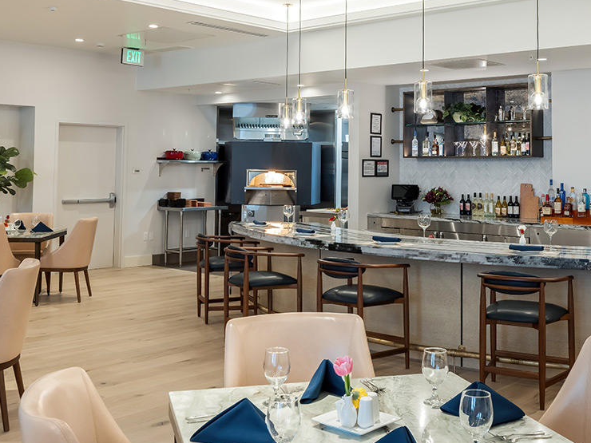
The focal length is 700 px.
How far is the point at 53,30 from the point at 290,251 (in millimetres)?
4177

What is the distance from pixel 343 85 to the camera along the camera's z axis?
887cm

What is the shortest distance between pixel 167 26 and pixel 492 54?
11.5ft

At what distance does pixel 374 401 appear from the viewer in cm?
197

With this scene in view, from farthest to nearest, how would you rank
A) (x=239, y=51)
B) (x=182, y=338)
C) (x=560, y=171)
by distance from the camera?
1. (x=239, y=51)
2. (x=560, y=171)
3. (x=182, y=338)

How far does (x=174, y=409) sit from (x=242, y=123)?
910 centimetres

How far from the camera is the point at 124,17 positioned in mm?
7519

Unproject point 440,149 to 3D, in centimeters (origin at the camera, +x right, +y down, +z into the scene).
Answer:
(182, -90, 877)

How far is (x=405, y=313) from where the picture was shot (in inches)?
201

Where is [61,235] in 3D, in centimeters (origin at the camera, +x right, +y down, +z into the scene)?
(-264, 16, 809)

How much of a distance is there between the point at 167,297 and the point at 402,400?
620cm

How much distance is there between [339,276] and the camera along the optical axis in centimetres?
529

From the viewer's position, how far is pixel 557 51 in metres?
6.16

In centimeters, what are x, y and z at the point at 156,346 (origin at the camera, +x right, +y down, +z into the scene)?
(-114, 104, 580)

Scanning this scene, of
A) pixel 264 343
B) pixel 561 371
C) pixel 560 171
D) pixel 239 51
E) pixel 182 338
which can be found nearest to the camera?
pixel 264 343

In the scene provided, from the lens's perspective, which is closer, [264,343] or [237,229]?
[264,343]

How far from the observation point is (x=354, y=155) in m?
8.71

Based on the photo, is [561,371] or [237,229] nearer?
[561,371]

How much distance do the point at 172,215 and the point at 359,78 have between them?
414 centimetres

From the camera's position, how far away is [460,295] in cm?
509

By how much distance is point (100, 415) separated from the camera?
1.97 m

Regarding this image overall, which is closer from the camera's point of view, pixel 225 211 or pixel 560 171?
pixel 560 171

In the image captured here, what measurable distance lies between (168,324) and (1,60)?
186 inches
